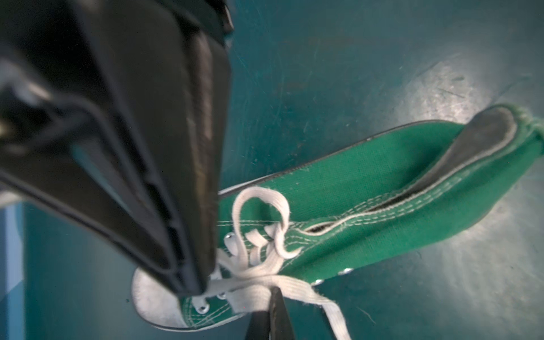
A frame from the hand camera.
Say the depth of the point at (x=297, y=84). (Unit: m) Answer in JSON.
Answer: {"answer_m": 0.160}
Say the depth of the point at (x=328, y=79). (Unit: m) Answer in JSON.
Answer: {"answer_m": 0.153}
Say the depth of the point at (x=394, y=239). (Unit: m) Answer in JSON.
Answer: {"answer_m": 0.093}
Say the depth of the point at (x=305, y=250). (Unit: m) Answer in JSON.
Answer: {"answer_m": 0.105}
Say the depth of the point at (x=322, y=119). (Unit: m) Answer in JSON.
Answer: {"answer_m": 0.152}
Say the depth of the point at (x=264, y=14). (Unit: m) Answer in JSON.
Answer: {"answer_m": 0.175}
